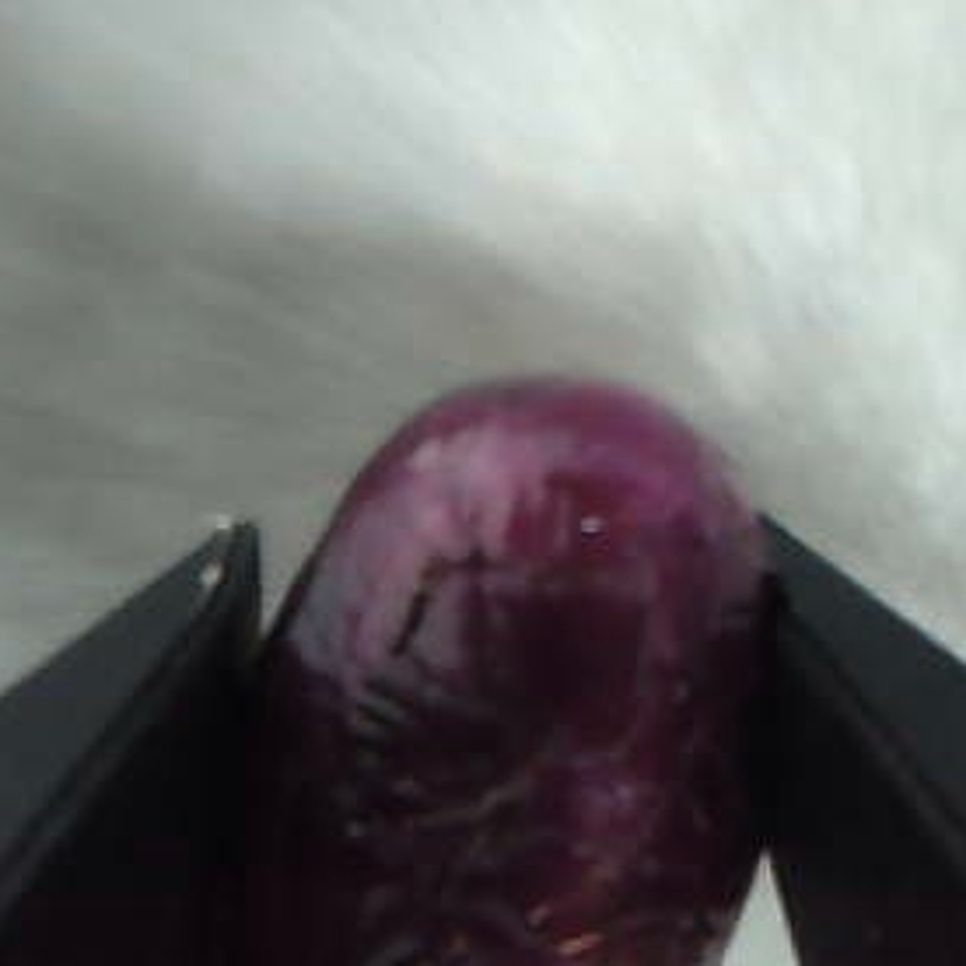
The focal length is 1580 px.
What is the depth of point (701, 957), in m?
0.11
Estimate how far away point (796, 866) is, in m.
0.11
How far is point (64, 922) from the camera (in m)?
0.09
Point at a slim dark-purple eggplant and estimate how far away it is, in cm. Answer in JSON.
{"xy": [495, 834], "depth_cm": 10.4}
